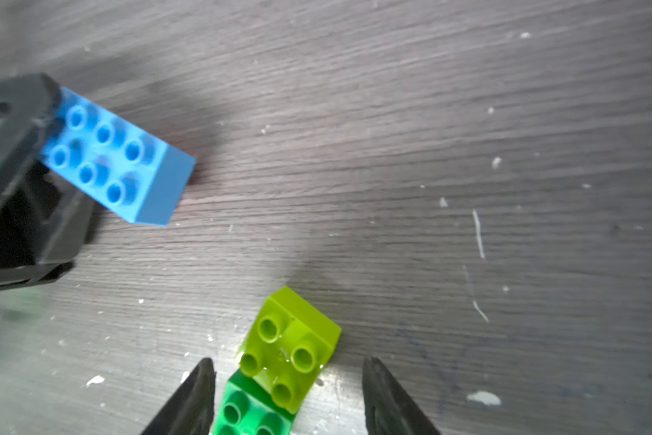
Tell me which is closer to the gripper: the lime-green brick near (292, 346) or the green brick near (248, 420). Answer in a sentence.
Of the lime-green brick near (292, 346) and the green brick near (248, 420), the one the claw is nearest to is the lime-green brick.

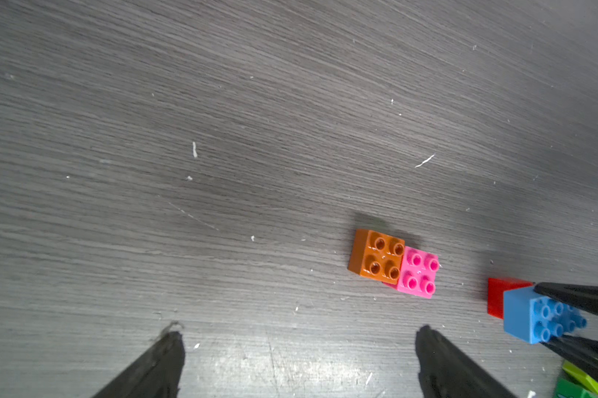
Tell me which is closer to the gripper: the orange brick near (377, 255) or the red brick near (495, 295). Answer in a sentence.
Of the orange brick near (377, 255) and the red brick near (495, 295), the one the claw is nearest to is the orange brick.

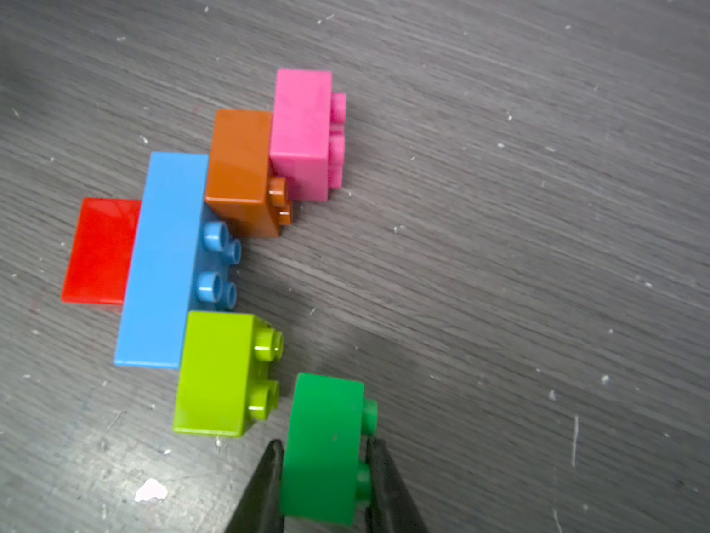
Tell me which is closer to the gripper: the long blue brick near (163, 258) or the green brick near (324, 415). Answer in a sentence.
Of the long blue brick near (163, 258) and the green brick near (324, 415), the one the claw is nearest to is the green brick.

